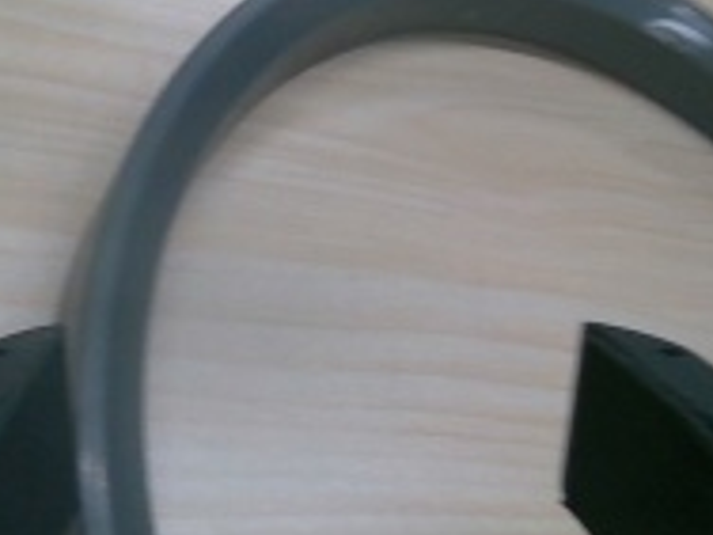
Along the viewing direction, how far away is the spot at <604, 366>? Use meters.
0.094 meters
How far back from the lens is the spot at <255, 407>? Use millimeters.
146 millimeters
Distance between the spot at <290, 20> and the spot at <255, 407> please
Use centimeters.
8.2 centimeters
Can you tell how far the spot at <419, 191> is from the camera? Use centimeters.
19.0 centimeters
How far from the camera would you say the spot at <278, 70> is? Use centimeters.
17.4 centimeters
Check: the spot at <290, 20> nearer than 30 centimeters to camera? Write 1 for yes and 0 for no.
1
